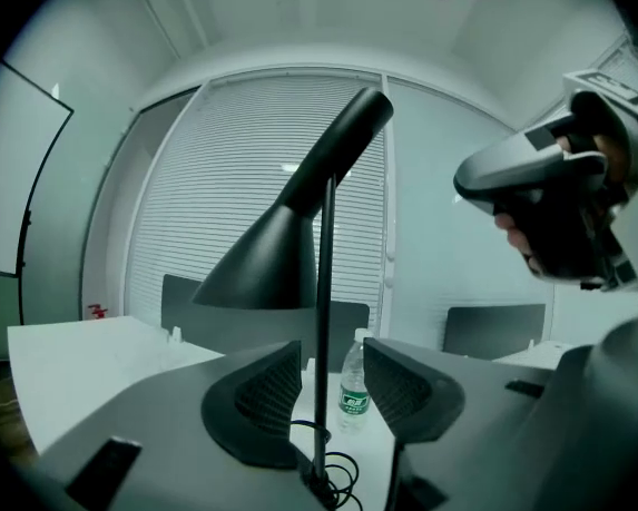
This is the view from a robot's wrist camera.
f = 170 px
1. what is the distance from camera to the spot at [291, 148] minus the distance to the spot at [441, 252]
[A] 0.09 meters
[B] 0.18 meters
[A]
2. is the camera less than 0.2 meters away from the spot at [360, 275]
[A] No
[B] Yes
[A]
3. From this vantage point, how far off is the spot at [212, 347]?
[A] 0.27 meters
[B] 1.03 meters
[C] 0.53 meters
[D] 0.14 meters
[C]
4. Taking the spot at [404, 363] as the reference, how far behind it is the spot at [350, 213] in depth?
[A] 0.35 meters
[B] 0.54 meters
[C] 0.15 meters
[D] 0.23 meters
[B]
